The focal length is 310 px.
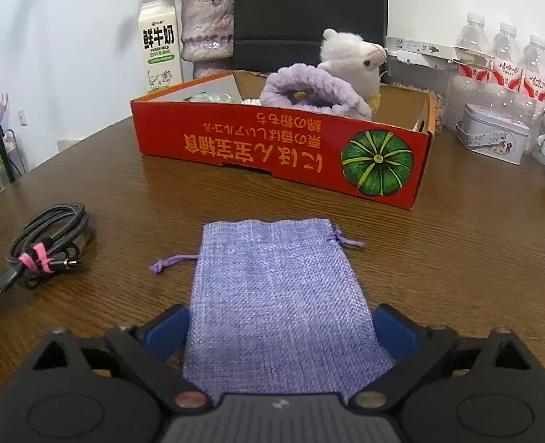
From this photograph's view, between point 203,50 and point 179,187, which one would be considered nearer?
point 179,187

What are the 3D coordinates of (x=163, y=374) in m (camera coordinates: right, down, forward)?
(-0.026, 0.036, 0.062)

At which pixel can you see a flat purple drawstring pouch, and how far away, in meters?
[279, 303], 0.156 meters

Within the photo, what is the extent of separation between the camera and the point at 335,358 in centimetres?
12.5

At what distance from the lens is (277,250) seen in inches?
7.70

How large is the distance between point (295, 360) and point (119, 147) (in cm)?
40.3

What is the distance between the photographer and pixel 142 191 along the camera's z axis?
0.287m

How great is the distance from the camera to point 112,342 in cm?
7.4

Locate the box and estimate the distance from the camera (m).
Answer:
[281, 151], 0.273 m

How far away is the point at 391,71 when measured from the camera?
0.416m

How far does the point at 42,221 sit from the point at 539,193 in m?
0.576

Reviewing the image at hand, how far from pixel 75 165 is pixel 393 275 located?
0.419m

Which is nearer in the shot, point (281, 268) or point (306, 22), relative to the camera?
point (281, 268)

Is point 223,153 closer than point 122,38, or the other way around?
point 223,153

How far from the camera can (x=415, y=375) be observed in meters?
0.060

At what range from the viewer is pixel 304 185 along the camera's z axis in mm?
282

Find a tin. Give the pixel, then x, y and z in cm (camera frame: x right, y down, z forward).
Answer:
[493, 139], at (32.6, -12.8, 35.6)

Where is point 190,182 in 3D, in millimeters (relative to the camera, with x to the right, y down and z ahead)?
(-81, -39, 294)

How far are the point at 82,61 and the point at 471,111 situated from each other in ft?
3.571

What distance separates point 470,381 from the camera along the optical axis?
0.169 ft

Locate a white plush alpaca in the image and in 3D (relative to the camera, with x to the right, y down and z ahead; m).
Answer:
[349,59], at (0.070, -0.152, 0.250)
